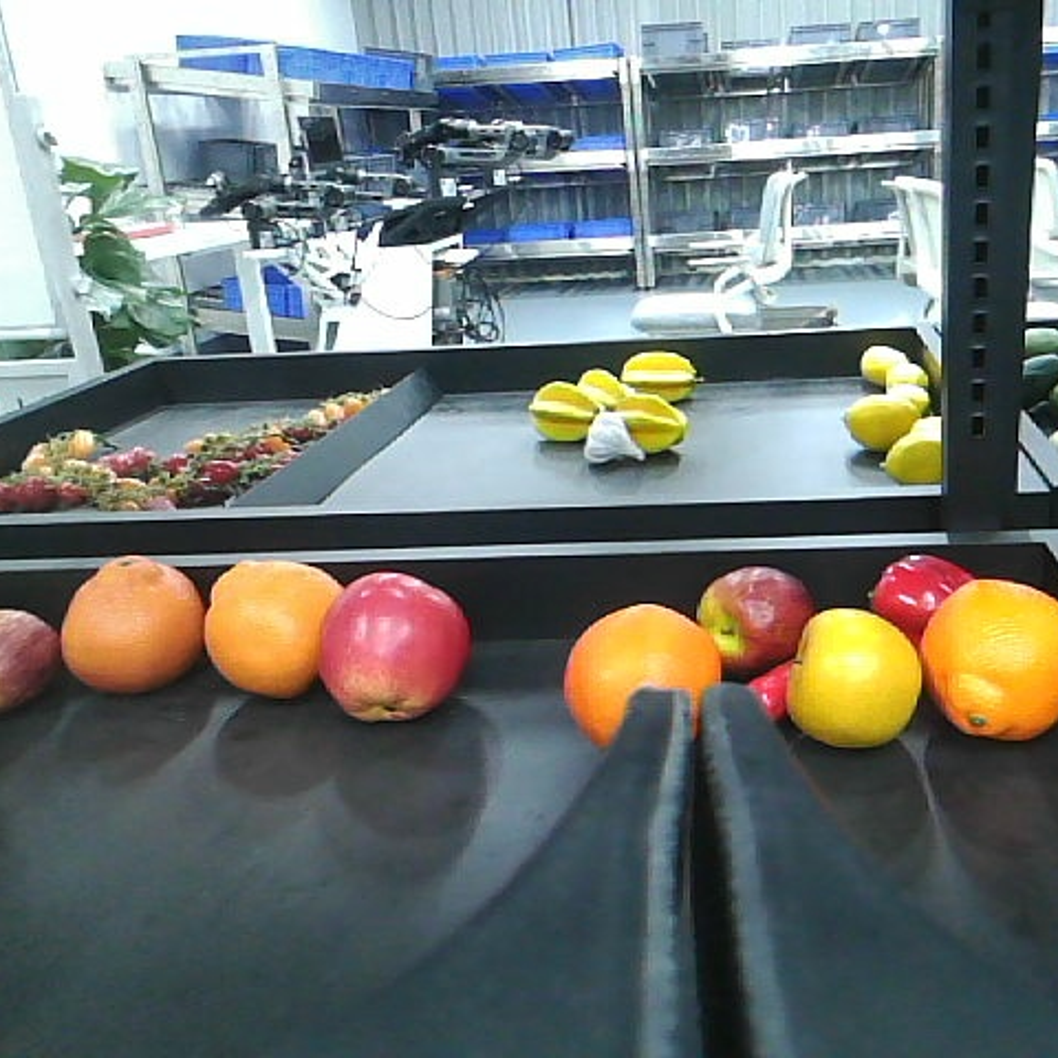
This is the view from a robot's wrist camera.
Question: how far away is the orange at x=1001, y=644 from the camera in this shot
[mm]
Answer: 626 millimetres, roughly.

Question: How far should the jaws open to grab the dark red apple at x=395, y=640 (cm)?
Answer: It's about 9.1 centimetres across.

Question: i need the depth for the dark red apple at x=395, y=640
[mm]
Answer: It's roughly 688 millimetres from the lens.

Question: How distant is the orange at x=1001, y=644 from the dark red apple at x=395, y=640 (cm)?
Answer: About 36.8 centimetres.

